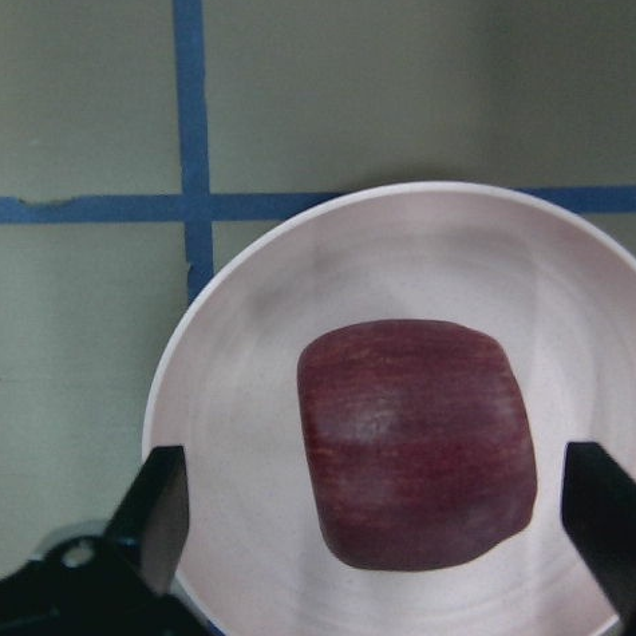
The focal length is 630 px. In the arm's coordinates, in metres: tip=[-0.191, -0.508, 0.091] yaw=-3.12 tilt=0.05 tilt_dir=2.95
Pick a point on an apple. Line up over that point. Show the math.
Apple: pixel (414, 462)
Going straight down, the gripper lands at: (372, 459)
Gap right in the image ≈ 0.011 m
Gap up in the image ≈ -0.001 m
Image right, in the arm's axes = (cos(yaw), sin(yaw)) = (cos(-3.12), sin(-3.12)) = (-1.000, -0.022)
Image up, in the arm's axes = (-sin(yaw), cos(yaw)) = (0.022, -1.000)
Move = gap right · image right + gap up · image up = 0.011 · (-1.000, -0.022) + (-0.001) · (0.022, -1.000) = (-0.011, 0.001) m
New position = tip + move = (-0.191, -0.508) + (-0.011, 0.001) = (-0.202, -0.507) m
Distance to move = √((-0.011)² + 0.001²) = 0.011 m
Lined up before moving (within 0.02 m)? 0.011 < 0.02, so yes
